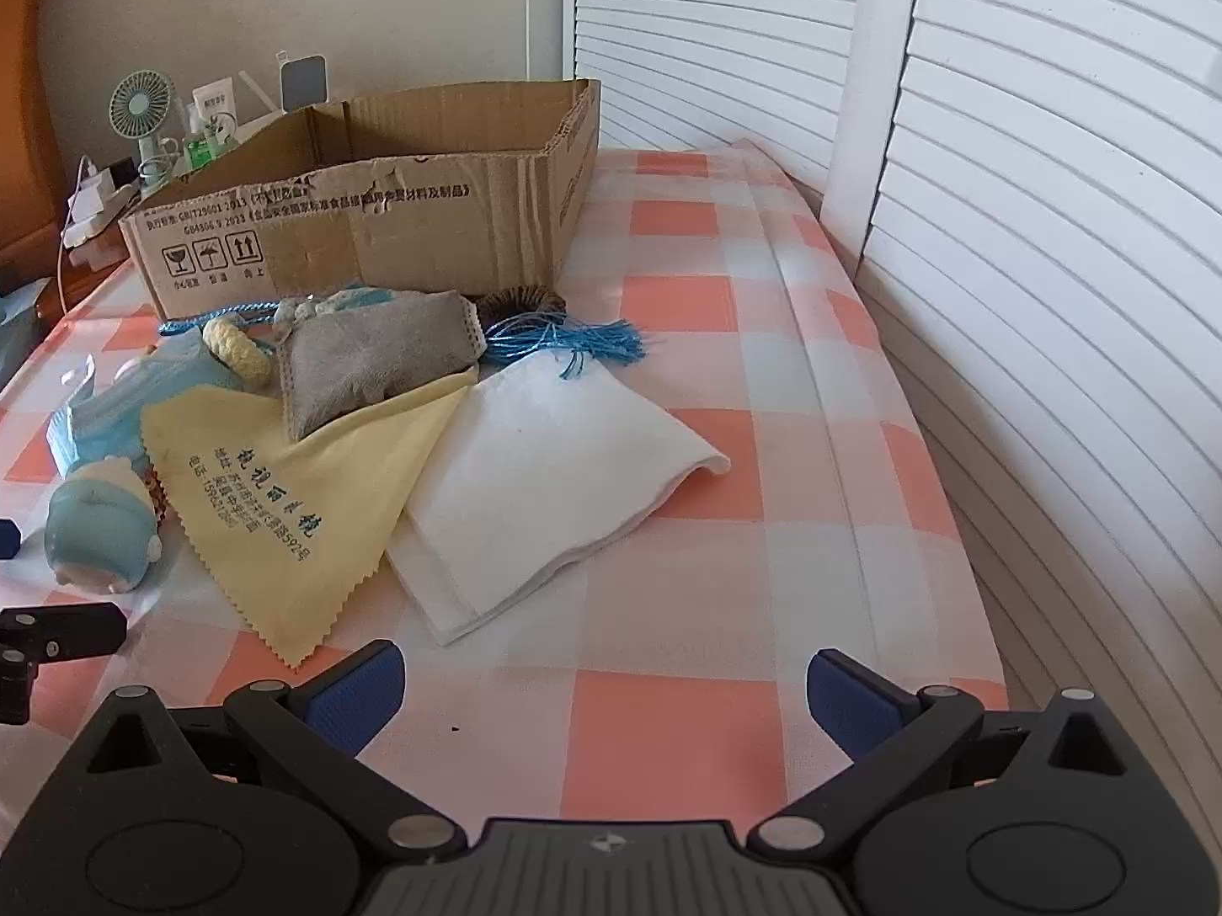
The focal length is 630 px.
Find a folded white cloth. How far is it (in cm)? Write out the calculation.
Pixel: (546, 482)
Endpoints: (390, 562), (647, 399)
Apparent span = √((647 - 390)² + (562 - 399)²) = 304 px
Actual span ≈ 10.4 cm
Distance = focal length · actual span / apparent span = 630 · 10.4 / 304 = 21.6 cm
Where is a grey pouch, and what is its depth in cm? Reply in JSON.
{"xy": [377, 356], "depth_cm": 23.0}
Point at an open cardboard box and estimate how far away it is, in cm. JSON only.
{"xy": [360, 230], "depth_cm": 26.0}
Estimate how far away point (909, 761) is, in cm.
7.1
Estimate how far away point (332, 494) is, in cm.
20.5
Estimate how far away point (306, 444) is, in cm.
21.9
